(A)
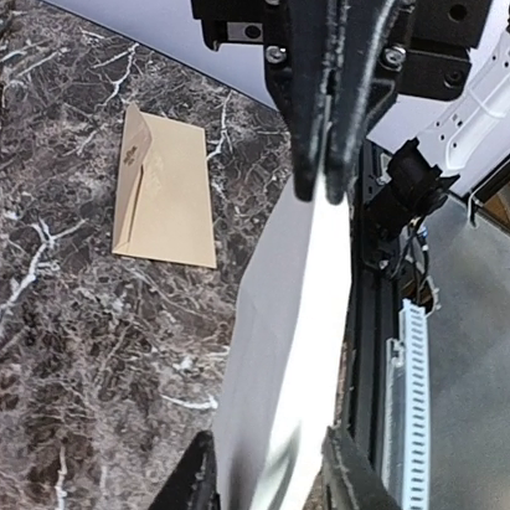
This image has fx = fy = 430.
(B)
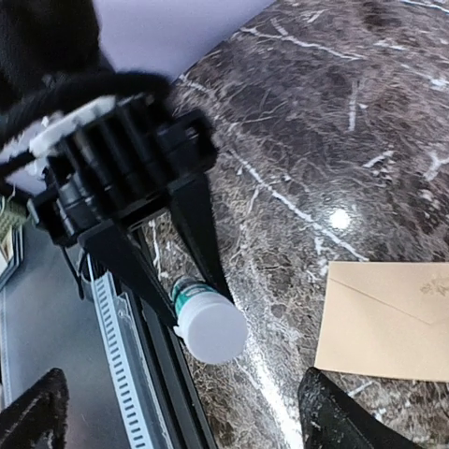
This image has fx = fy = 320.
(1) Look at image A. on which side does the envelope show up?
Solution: left
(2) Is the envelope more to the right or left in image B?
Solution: right
